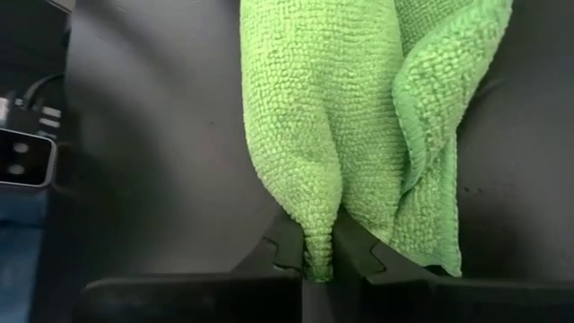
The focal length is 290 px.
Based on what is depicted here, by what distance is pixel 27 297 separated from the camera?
0.187 meters

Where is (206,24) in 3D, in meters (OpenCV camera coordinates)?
(-0.040, -0.068, 0.142)

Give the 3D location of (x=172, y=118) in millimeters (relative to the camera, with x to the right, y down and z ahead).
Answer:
(-57, -22, 143)

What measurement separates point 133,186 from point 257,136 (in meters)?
0.092

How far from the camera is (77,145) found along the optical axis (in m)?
0.184

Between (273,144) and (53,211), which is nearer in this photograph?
(273,144)

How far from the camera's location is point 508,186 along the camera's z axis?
78 millimetres

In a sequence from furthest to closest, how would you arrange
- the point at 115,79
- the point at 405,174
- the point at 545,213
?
the point at 115,79, the point at 405,174, the point at 545,213

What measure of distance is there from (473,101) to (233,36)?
0.101m

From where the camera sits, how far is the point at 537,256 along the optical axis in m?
0.073

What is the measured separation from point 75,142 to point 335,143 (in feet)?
0.577

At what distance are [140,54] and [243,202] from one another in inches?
4.47

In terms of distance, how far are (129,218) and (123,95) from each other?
0.234 ft

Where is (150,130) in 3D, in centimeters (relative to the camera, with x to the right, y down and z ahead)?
(-7.2, -1.7, 15.1)

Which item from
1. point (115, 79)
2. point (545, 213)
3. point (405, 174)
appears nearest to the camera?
point (545, 213)

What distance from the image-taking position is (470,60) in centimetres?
8.6

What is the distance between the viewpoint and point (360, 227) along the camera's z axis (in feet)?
0.268

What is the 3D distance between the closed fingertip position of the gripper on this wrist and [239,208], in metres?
0.031

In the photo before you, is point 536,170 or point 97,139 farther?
point 97,139

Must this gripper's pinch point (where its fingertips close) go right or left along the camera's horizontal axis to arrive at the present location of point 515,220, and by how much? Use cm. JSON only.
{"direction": "right", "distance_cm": 4.9}

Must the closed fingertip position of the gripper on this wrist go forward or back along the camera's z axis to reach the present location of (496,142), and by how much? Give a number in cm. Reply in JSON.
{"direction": "back", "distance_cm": 2.8}

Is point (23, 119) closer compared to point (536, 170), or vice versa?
point (536, 170)

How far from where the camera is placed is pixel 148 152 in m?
0.148

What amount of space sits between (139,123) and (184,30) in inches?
2.13

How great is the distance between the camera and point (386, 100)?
0.330 feet

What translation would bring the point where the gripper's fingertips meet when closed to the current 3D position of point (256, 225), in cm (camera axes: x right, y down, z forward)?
(-2.3, 0.5, 0.2)

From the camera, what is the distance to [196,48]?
0.142 meters
